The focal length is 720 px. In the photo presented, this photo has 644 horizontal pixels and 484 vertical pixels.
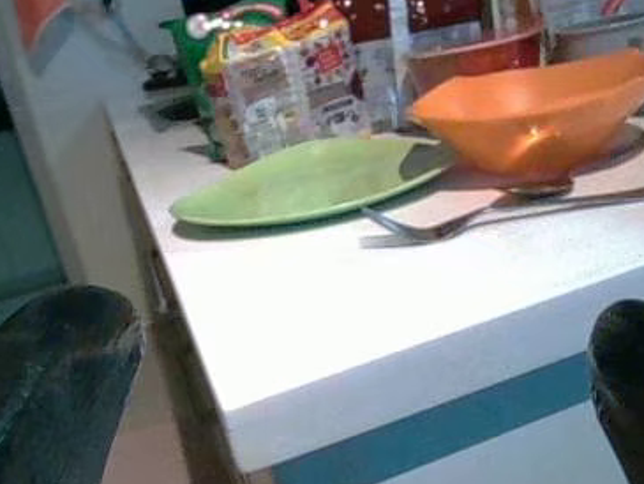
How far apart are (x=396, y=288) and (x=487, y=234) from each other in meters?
0.080

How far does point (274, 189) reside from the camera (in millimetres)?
620

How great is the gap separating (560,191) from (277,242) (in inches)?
7.26

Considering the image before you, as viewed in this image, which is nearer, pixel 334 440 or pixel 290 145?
pixel 334 440

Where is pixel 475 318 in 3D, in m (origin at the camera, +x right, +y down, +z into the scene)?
(0.069, 0.035, 0.325)

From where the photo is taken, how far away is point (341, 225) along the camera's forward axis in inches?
19.34

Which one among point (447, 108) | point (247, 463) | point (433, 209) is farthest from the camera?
point (447, 108)

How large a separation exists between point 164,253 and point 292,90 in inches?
10.17

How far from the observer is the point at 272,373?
1.020 ft

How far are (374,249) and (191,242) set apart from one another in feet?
0.499

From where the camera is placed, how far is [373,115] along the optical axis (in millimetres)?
760

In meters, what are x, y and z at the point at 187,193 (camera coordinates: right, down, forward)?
(-0.126, -0.045, 0.678)

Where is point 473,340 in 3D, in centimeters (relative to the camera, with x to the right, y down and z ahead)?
(6.8, 4.4, 32.1)

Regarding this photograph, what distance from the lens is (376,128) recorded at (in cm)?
76.7

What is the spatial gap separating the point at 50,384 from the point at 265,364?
0.254 m

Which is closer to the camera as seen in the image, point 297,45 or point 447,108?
point 447,108

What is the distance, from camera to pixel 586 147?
0.487 meters

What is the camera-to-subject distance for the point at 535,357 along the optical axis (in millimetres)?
335

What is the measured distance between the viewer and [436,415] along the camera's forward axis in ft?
1.098

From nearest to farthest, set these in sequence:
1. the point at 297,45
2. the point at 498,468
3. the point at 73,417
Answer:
the point at 73,417 → the point at 498,468 → the point at 297,45

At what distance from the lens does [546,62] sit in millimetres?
653

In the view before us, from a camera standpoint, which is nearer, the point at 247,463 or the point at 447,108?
the point at 247,463
